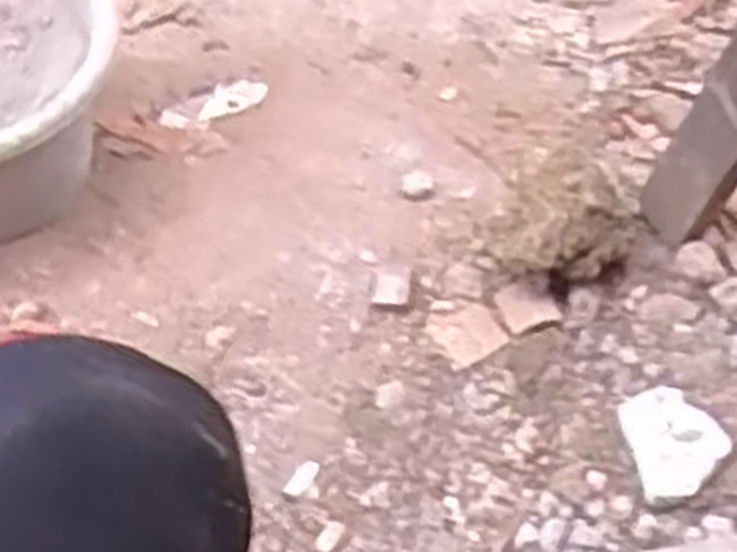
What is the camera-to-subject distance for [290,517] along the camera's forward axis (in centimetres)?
88.8

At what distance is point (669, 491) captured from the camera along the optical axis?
877 mm

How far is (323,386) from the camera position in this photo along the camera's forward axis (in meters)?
0.950

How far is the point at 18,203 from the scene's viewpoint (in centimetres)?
106.6

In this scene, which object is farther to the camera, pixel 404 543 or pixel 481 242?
pixel 481 242

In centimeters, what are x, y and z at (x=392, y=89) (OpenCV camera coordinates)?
(2.2, -17.1, 116.2)

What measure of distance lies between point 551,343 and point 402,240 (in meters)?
0.148

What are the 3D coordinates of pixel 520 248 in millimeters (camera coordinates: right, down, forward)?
(114, -21, 961)

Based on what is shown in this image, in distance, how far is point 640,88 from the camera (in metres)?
1.142

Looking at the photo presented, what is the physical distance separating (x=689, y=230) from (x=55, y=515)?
29.77 inches

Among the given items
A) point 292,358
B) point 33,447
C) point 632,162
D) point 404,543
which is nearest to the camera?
point 33,447

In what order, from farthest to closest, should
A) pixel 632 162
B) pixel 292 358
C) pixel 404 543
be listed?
pixel 632 162 > pixel 292 358 > pixel 404 543

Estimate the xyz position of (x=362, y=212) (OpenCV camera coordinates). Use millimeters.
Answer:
(-5, -52, 1045)

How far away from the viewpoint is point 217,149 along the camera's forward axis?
3.605 ft

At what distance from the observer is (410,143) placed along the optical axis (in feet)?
3.633

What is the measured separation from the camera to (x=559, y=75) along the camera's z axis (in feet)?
3.879

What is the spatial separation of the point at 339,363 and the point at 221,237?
15.4cm

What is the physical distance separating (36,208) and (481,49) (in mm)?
433

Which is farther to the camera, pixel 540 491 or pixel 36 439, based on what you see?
pixel 540 491

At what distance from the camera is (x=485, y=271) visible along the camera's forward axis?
995mm

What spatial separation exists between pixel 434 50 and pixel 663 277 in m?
0.325

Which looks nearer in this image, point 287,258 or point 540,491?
point 540,491

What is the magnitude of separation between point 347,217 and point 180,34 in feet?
0.956
